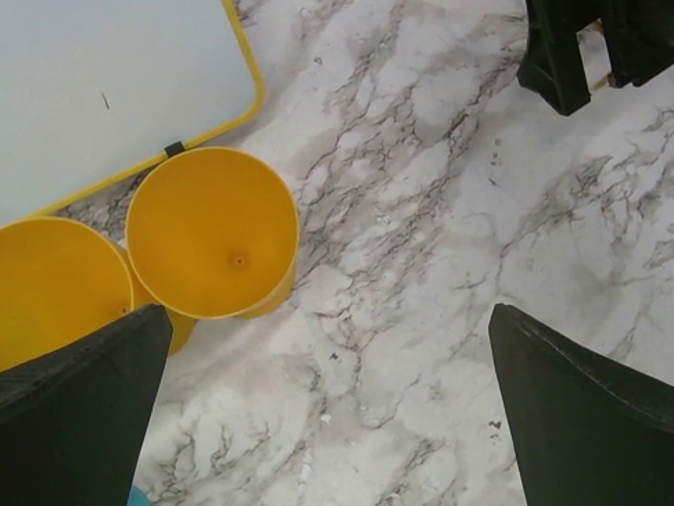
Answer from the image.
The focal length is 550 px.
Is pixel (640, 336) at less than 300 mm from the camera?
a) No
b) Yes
a
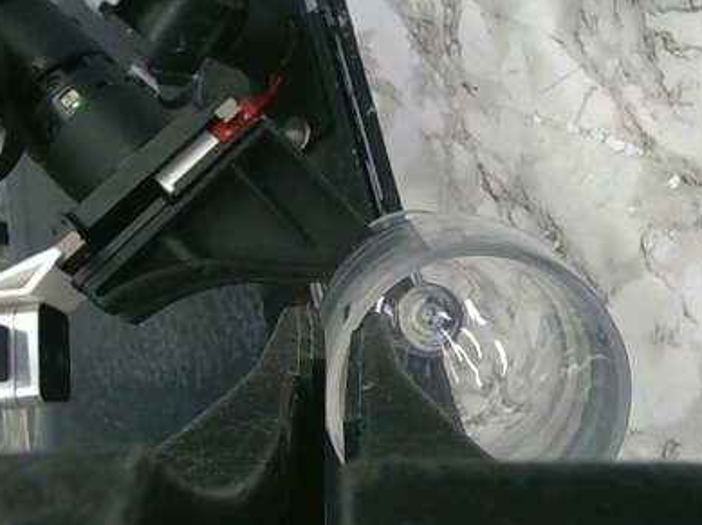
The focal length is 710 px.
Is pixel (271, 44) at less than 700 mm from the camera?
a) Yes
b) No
a
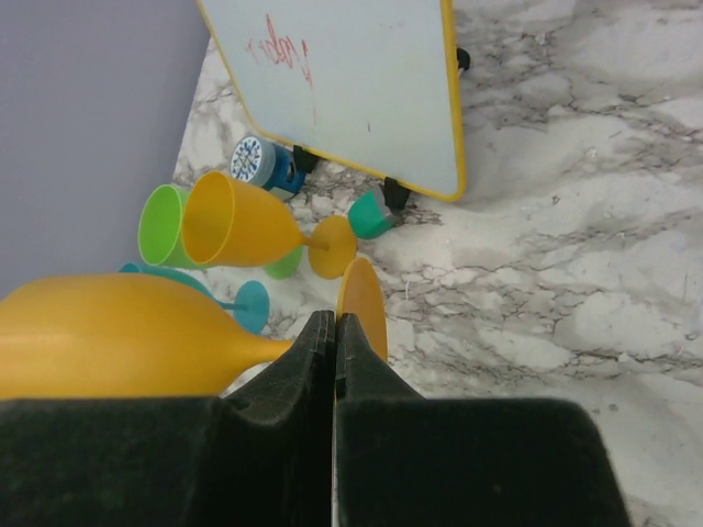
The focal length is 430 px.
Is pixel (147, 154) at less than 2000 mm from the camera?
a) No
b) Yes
b
